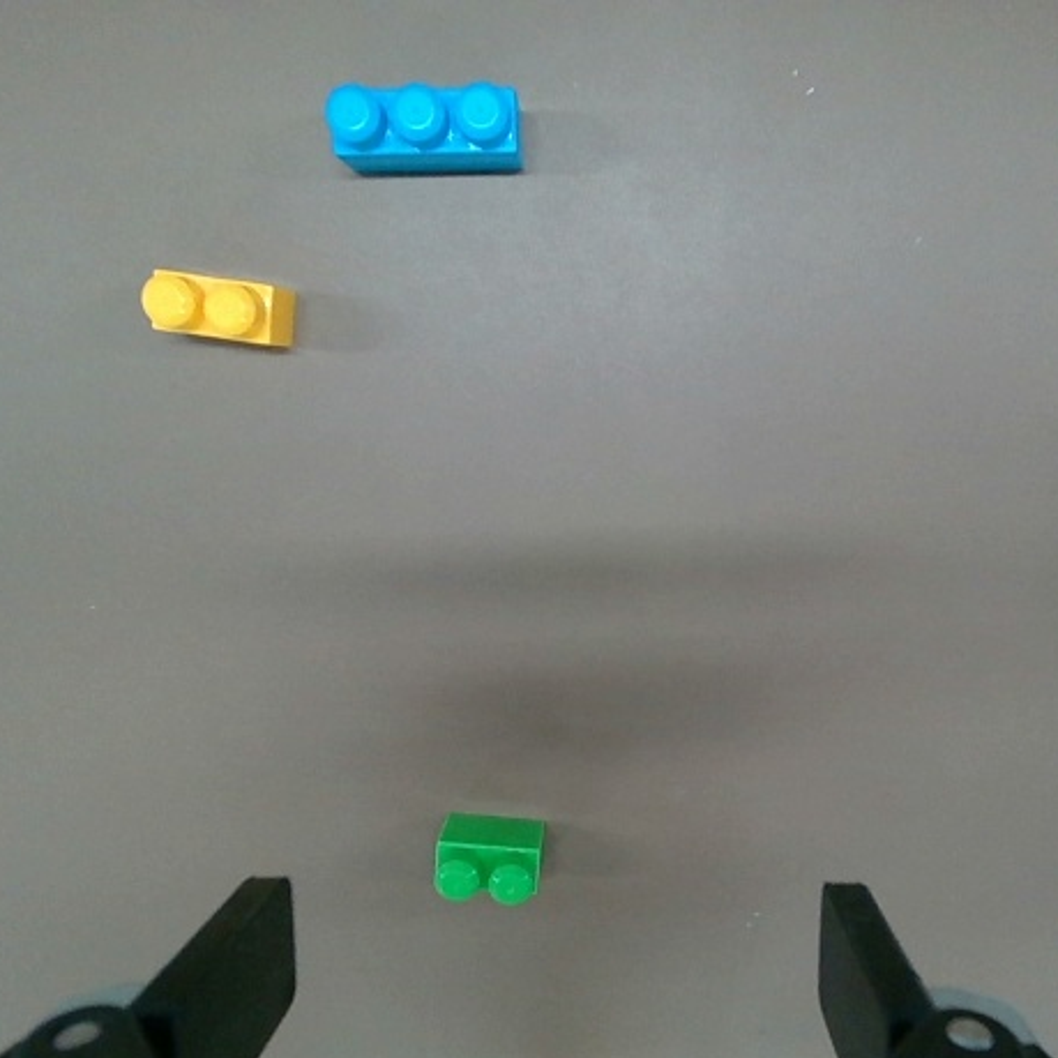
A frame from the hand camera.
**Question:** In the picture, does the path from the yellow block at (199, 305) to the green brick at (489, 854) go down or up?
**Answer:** down

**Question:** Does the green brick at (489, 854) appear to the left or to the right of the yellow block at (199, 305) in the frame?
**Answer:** right

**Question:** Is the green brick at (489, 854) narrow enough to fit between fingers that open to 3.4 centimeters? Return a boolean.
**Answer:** false

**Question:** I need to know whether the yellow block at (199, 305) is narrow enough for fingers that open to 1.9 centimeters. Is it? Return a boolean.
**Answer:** false

